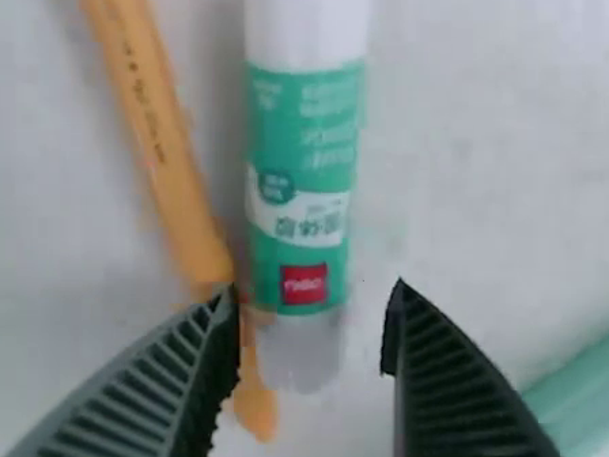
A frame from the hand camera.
For this image, determine the depth of pixel (581, 238).
A) 5.6 cm
B) 14.2 cm
C) 8.9 cm
=> B)
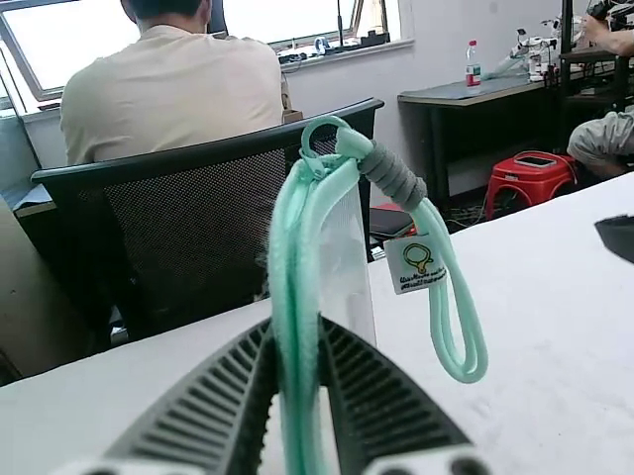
For this image, determine the depth of pixel (416, 420).
A) 30.1 cm
B) 9.0 cm
C) 16.5 cm
=> B)
